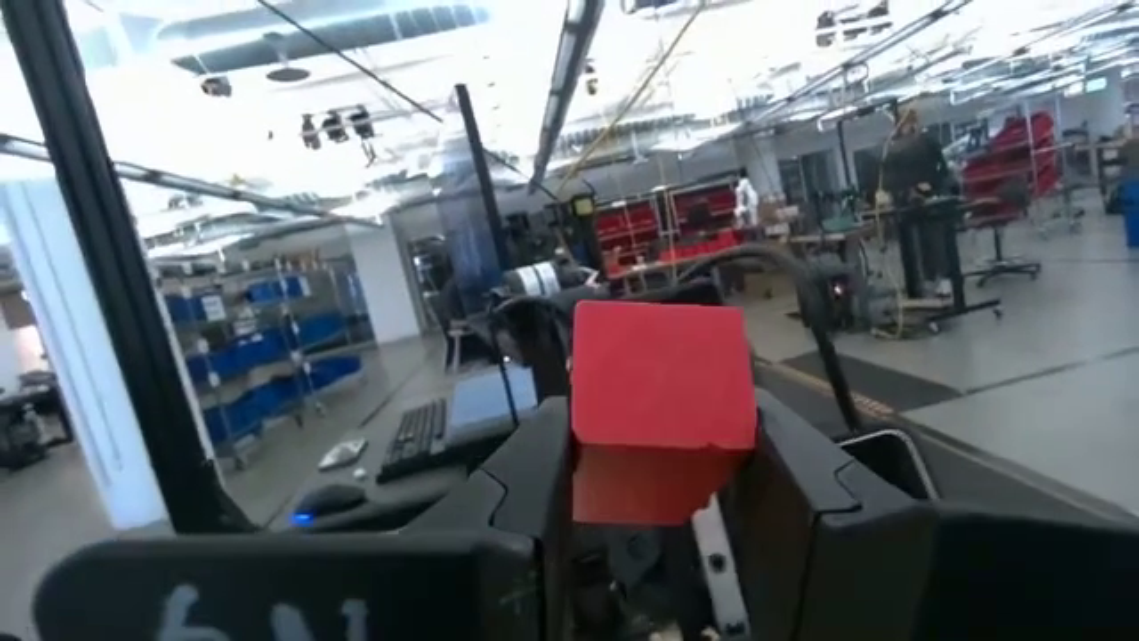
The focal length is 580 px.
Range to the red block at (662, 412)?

3.6 inches

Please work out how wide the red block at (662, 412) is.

1.1 inches

